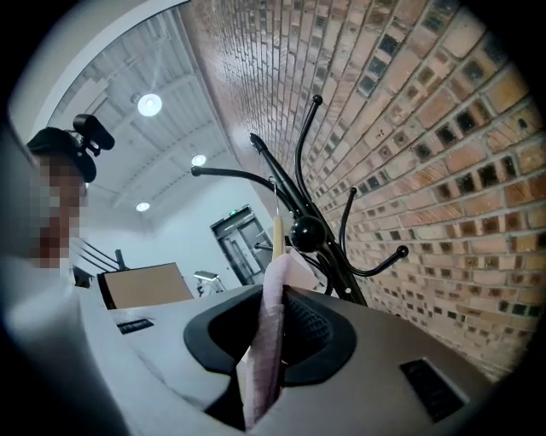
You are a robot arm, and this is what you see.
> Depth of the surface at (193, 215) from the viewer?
17.4 ft
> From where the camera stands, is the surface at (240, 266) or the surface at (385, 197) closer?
the surface at (385, 197)
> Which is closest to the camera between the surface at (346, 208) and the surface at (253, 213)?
the surface at (346, 208)
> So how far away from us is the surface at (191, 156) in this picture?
15.7 ft
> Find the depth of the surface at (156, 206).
16.6 ft
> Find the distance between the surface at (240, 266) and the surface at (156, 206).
16.7 ft
